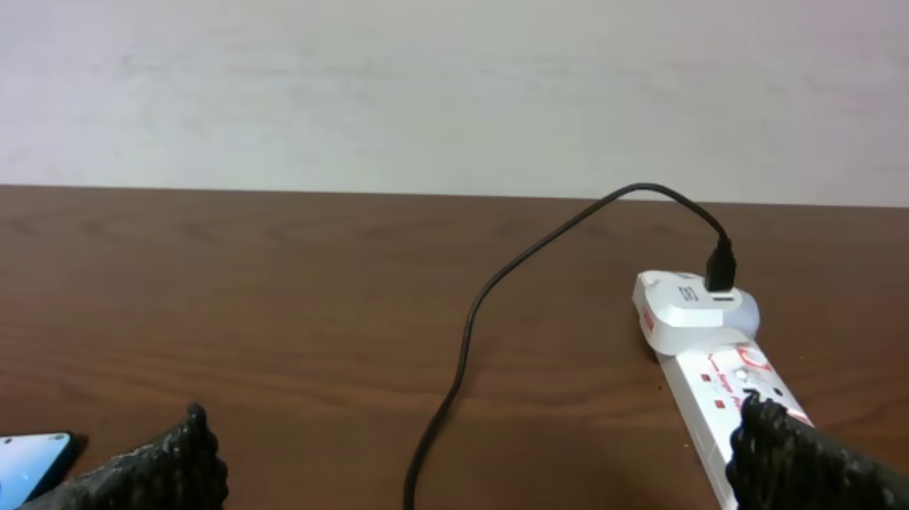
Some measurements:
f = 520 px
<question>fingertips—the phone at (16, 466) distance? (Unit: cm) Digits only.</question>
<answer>31.8</answer>
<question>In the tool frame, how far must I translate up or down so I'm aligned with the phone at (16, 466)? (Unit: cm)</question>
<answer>down by 14.1</answer>
